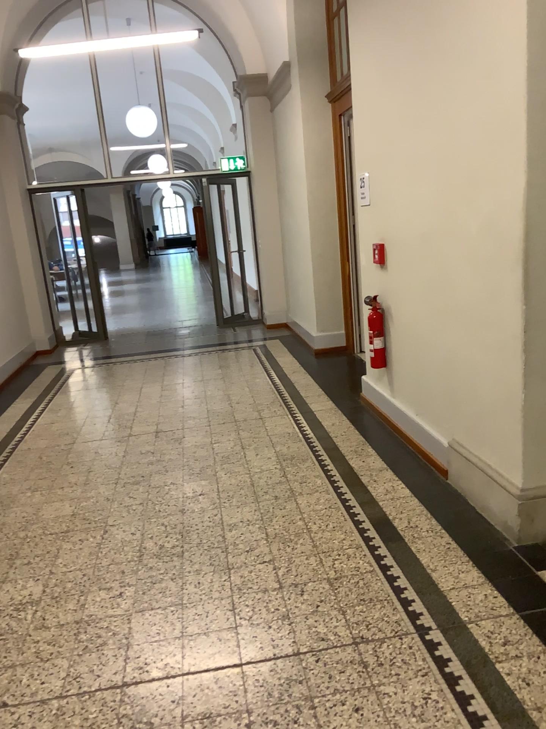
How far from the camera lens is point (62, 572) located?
2727 millimetres

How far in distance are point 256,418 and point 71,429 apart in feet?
4.71

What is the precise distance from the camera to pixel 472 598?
2299 millimetres

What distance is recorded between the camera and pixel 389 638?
2127mm

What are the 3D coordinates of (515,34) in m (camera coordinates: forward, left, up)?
(2.25, -0.90, 1.22)

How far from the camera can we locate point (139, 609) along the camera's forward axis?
242 cm

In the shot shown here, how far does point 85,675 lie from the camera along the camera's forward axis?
2090 mm

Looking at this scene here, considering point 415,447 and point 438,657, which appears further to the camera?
point 415,447

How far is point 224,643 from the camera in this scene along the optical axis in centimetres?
218

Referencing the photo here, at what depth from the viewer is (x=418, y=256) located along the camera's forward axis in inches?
136

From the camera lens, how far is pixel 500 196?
247 cm

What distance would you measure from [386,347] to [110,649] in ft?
8.82

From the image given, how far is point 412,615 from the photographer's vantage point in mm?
2221

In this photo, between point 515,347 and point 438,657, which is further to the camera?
point 515,347

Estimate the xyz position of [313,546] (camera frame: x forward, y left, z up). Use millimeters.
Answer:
(2762, -177, -842)

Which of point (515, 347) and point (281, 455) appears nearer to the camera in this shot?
point (515, 347)

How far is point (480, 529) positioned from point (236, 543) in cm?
113

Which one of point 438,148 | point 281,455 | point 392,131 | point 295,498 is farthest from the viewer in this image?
point 281,455

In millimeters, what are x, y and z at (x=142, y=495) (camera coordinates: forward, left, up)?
(3465, 757, -763)

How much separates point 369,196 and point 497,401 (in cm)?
204

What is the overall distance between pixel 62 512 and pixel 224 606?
136 centimetres

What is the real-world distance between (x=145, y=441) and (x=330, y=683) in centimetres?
266

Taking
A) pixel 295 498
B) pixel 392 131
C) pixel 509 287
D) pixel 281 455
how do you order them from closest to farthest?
pixel 509 287 < pixel 295 498 < pixel 392 131 < pixel 281 455
